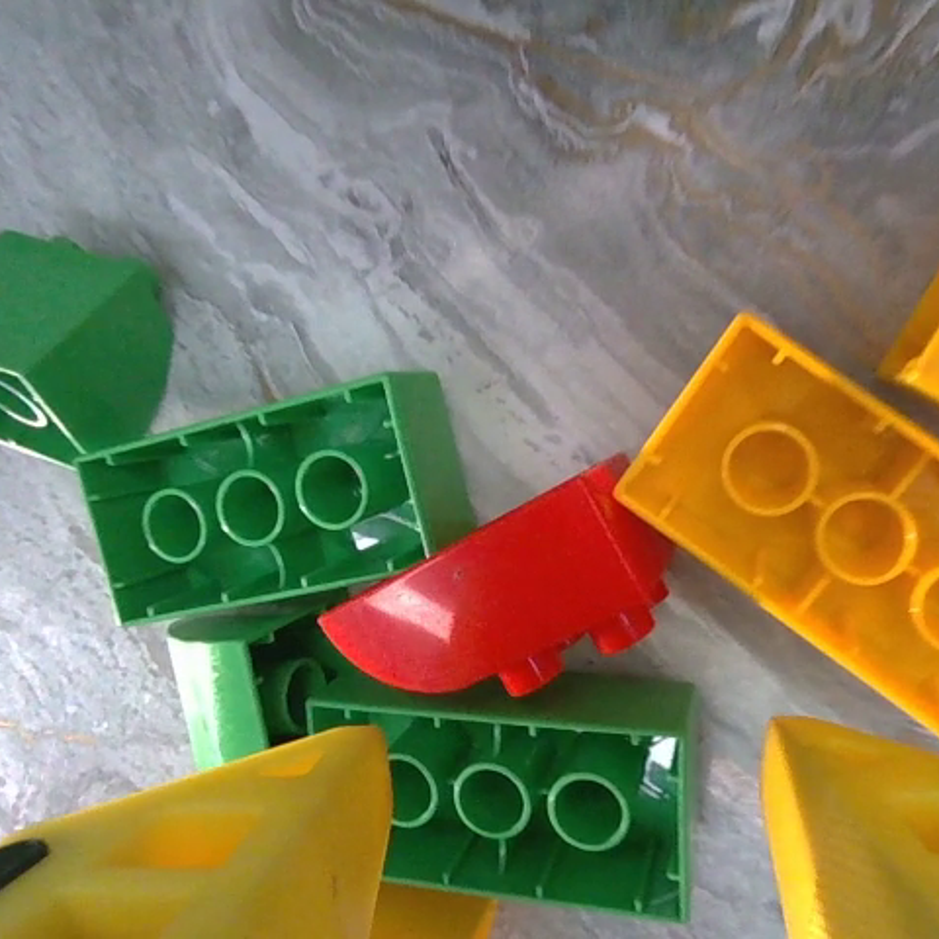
Operator: Along the approach vector, what's the offset from the TCP to the red lego seen at 568,568 in millimeters? Digits only.
Robot: 21
Operator: Could you work out how far sideways the hand has to go to line up with the hollow green lego seen at 53,331 in millimeters?
Robot: 88 left
Operator: what in-plane offset gets the end effector aligned with the red lego seen at 568,568 in the wrist cam view
[millimeters]
Robot: 1 left, 14 up
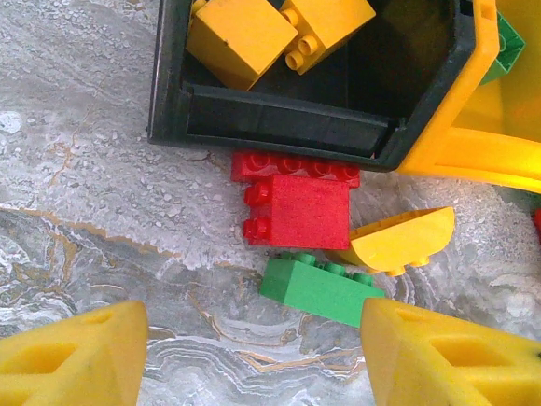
Operator: Along the approach vector, what's the offset from the TCP to the black bin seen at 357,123 in millimeters? Digits only.
Robot: 90
Operator: Could you work out how far sideways the hand has to go to line up with the black bin in millimeters?
Robot: 47 right
